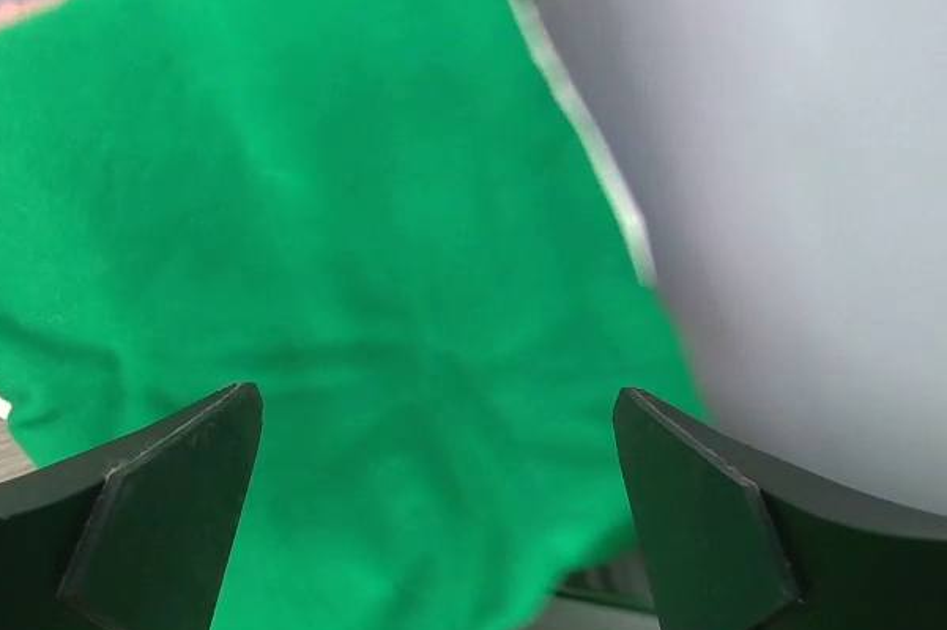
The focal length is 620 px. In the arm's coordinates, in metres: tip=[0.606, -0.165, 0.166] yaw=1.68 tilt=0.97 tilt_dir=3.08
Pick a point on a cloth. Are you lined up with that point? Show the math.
Cloth: at (297, 174)
Going straight down, the gripper lands at: (401, 391)
Gap right in the picture ≈ -0.034 m
Gap up in the picture ≈ 0.065 m
Picture right, in the arm's axes = (cos(yaw), sin(yaw)) = (cos(1.68), sin(1.68)) = (-0.109, 0.994)
Picture up, in the arm's axes = (-sin(yaw), cos(yaw)) = (-0.994, -0.109)
Move = gap right × picture right + gap up × picture up = -0.034 × (-0.109, 0.994) + 0.065 × (-0.994, -0.109) = (-0.061, -0.041) m
New position = tip + move = (0.606, -0.165) + (-0.061, -0.041) = (0.545, -0.206) m
Length of the move = √((-0.061)² + (-0.041)²) = 0.073 m
Lined up (within 0.02 m)? 0.073 ≥ 0.02, so no
